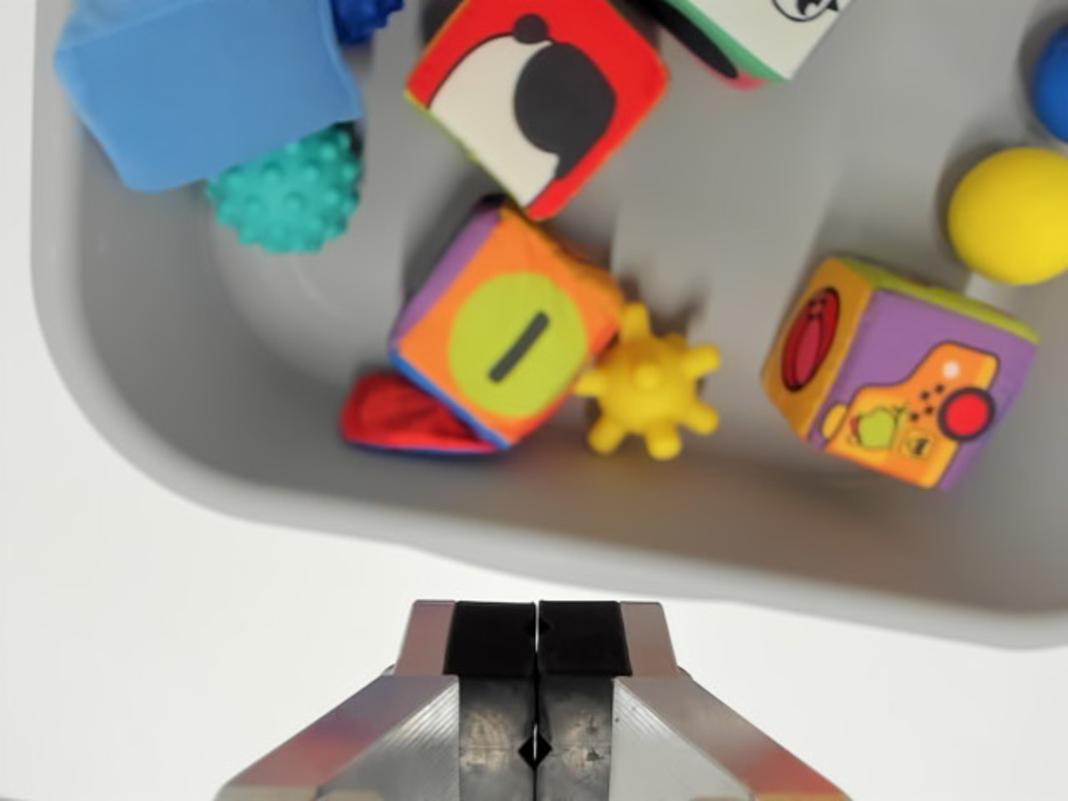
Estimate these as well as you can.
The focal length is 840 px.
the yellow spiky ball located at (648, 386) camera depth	0.382 m
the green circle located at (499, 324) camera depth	0.366 m
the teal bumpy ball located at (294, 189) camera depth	0.362 m
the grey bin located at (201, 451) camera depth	0.357 m
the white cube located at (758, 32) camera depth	0.326 m
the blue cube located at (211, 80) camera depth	0.310 m
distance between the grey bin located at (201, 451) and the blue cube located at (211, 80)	0.147 m
